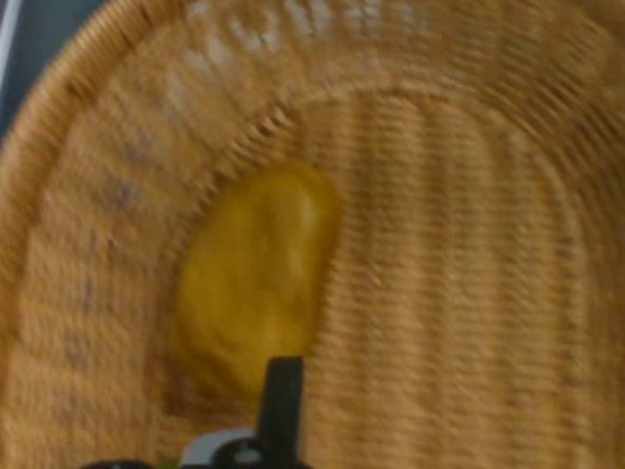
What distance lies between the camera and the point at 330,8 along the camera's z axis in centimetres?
41.0

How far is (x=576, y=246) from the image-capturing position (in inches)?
14.95

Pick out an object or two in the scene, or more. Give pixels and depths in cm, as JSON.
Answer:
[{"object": "yellow vegetable", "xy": [252, 278], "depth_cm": 35.5}]

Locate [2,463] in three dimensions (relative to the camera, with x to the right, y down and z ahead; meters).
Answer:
(-0.111, 0.082, 0.357)

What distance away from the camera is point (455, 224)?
395 millimetres

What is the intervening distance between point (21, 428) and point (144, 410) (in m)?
0.05

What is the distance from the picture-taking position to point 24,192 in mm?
385

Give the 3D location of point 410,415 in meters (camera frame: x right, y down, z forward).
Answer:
(0.038, 0.071, 0.376)

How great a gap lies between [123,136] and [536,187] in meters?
0.17

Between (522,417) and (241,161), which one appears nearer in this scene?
(522,417)

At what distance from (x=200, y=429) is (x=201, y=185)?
0.345 ft

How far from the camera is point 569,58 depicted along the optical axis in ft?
1.22

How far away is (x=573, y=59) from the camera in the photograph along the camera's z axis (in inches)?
14.59

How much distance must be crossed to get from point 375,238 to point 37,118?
0.469 ft

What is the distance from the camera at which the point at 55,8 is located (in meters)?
0.49

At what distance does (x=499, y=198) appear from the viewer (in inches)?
15.47
